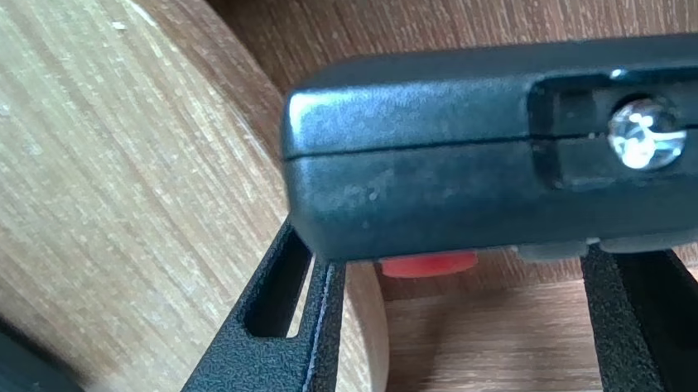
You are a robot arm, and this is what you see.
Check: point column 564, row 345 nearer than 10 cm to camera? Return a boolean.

False

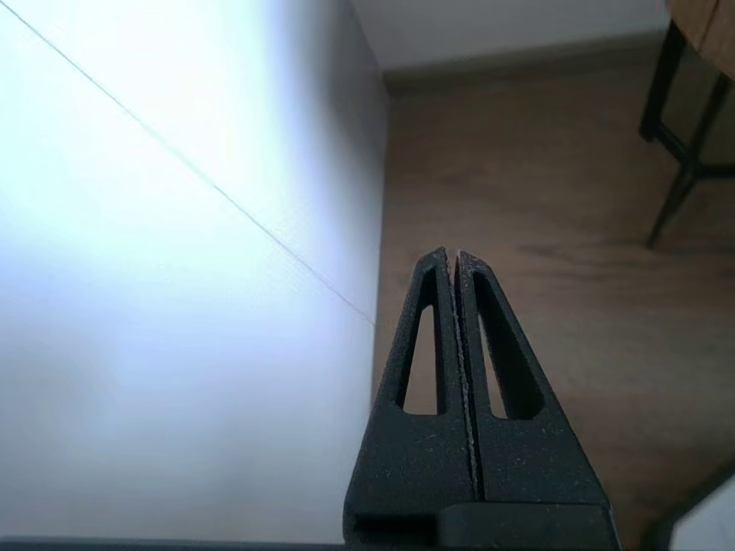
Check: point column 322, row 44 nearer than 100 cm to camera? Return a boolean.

True

